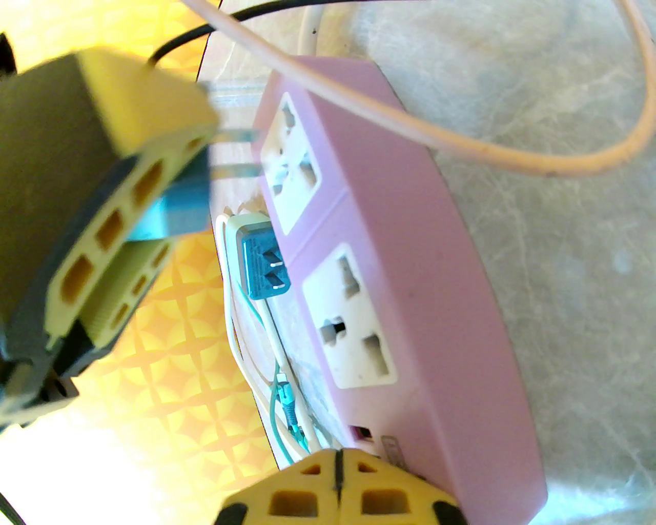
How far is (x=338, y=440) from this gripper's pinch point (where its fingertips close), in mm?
114

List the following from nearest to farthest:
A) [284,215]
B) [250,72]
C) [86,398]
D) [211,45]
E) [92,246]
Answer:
1. [92,246]
2. [284,215]
3. [250,72]
4. [211,45]
5. [86,398]

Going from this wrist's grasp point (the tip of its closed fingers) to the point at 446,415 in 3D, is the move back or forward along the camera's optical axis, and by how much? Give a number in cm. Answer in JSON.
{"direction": "back", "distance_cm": 2.8}

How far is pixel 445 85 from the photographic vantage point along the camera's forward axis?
7.5cm

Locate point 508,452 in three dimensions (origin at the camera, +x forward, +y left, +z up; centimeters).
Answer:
(6.4, -4.1, -4.0)

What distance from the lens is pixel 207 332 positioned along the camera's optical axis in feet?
1.46

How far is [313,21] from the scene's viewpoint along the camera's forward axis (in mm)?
116

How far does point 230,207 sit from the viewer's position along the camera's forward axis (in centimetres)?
29.7

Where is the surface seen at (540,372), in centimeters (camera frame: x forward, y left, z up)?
(7.0, -5.1, -2.2)

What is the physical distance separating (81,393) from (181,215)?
44.7 cm

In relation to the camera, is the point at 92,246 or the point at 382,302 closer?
the point at 92,246

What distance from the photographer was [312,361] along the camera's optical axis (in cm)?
20.0

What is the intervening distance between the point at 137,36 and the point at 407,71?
0.38m

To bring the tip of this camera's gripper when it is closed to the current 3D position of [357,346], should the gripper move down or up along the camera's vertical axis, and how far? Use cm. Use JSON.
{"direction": "up", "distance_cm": 3.4}

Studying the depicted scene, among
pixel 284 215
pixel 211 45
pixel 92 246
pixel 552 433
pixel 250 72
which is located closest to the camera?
pixel 92 246

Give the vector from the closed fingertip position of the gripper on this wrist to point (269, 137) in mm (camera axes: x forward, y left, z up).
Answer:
(12, 22, 95)

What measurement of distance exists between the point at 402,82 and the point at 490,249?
0.06 meters

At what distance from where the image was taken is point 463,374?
0.217 ft

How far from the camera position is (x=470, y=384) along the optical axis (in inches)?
2.61

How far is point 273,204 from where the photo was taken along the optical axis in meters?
0.11

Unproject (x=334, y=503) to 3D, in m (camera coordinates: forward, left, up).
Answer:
(0.062, -0.001, -0.047)

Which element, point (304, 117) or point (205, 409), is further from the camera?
point (205, 409)

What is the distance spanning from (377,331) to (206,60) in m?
0.38

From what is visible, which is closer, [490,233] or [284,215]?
[490,233]

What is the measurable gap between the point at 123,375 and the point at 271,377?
24.7 centimetres

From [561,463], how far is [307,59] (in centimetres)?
13.1

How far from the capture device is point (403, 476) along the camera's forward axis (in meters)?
0.07
